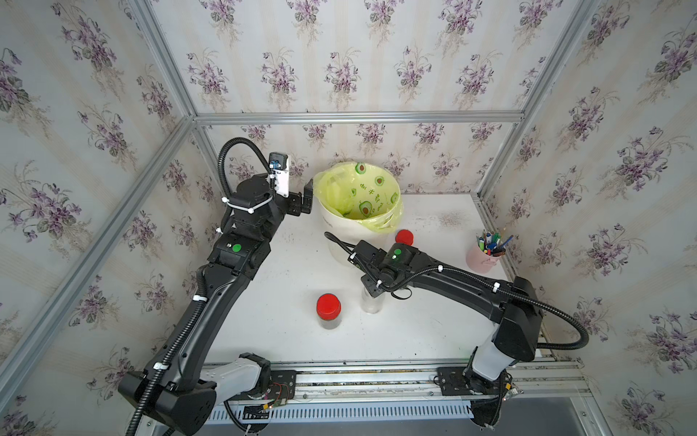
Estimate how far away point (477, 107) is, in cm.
97.1
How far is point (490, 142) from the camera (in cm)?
107.6
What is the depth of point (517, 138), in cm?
102.9
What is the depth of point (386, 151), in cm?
111.5
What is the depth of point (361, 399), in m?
0.731
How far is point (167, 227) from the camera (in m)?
0.867
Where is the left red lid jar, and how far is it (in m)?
(329, 306), 0.772 m
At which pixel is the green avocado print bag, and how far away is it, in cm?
(370, 195), 95.7 cm
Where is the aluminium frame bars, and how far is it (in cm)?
(66, 305), 50.3 cm
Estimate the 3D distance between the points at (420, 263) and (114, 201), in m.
0.750
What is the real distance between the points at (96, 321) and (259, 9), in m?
0.899
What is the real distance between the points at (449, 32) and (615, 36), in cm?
41.2
